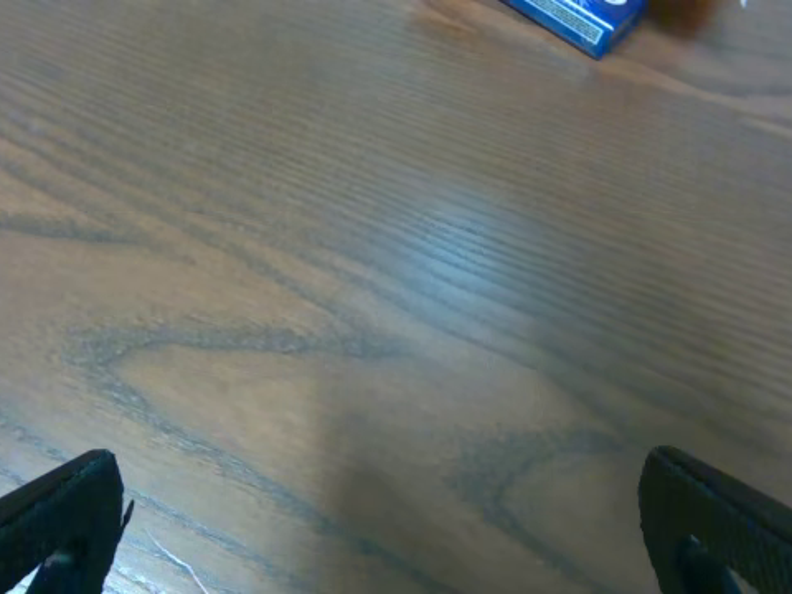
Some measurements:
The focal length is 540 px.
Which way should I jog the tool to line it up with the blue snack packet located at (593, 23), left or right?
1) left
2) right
2) right
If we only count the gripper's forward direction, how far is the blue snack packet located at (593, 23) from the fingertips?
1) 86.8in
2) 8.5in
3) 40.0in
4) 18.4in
2) 8.5in
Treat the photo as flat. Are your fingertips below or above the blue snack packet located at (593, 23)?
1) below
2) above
1) below
